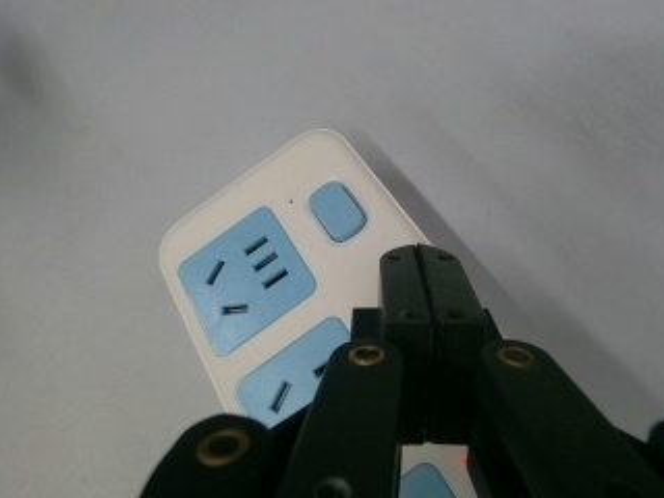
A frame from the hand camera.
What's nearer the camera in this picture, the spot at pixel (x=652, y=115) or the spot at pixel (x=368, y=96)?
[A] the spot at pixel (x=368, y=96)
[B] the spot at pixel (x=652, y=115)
[B] the spot at pixel (x=652, y=115)
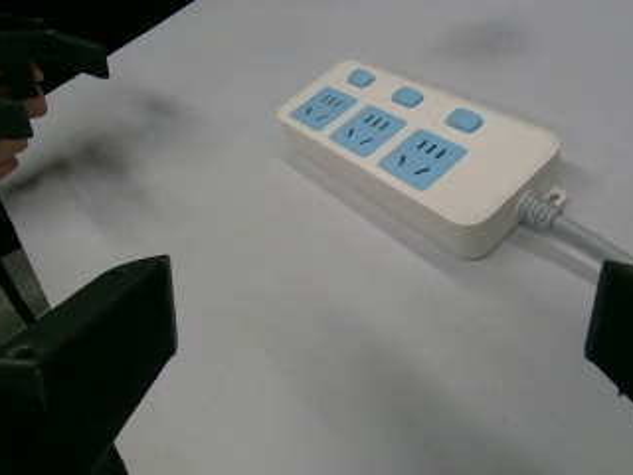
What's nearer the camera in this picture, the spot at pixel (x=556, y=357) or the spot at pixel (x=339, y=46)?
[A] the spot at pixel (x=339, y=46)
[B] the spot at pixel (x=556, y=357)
[B] the spot at pixel (x=556, y=357)
